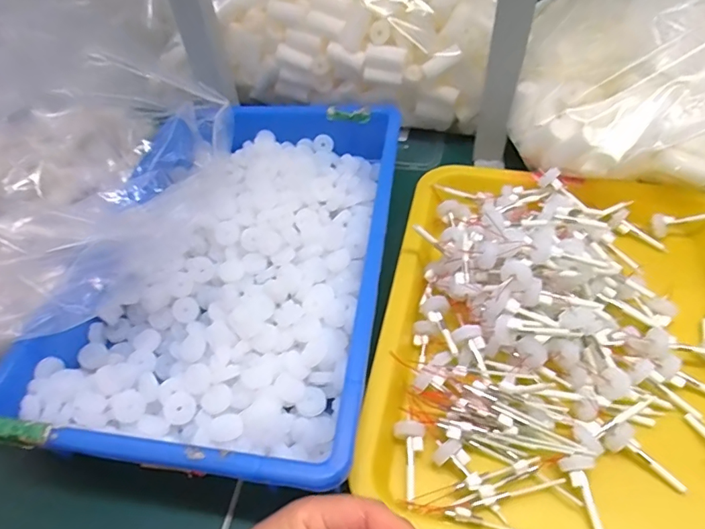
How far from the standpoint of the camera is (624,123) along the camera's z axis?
1.307 feet

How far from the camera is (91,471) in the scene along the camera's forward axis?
328 mm

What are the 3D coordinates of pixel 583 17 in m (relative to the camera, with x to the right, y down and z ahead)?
(0.196, -0.211, 0.421)

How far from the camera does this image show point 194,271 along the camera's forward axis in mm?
404

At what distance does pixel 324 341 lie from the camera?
33.9 centimetres

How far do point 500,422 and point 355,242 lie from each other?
17.5 cm

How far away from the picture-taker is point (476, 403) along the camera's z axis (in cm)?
32.3

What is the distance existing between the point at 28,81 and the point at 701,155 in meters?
0.56

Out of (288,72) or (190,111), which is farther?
(288,72)

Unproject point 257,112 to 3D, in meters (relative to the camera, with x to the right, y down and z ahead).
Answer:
(-0.101, -0.161, 0.506)

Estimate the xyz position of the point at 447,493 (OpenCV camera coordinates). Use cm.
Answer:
(5.8, 14.0, 29.8)

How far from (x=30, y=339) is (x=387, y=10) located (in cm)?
41.5

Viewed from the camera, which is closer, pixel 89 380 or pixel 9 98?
pixel 89 380

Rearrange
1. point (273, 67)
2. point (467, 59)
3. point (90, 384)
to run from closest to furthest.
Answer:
point (90, 384), point (467, 59), point (273, 67)

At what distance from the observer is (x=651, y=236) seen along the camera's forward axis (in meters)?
0.43

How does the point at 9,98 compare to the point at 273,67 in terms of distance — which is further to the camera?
the point at 273,67

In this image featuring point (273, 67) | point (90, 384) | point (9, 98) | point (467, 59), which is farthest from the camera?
point (273, 67)

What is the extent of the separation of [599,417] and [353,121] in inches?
13.46

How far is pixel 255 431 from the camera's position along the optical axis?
30.8cm

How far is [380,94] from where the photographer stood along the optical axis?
520 millimetres

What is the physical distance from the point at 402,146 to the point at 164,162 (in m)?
0.26

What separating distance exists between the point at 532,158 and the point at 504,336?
20.8 cm

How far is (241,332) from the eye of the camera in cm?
35.3
